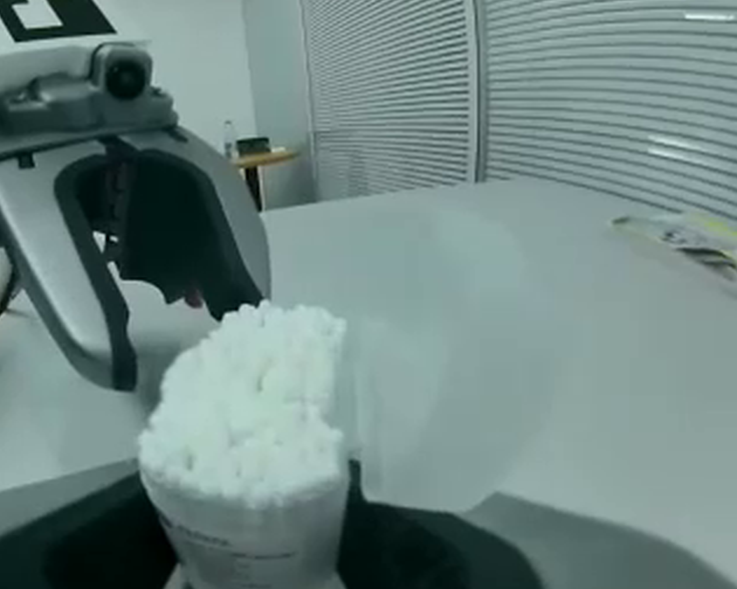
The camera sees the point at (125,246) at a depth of 6.0 in.
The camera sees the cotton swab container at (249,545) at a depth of 2.3 in.
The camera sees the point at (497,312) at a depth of 10.4 in.
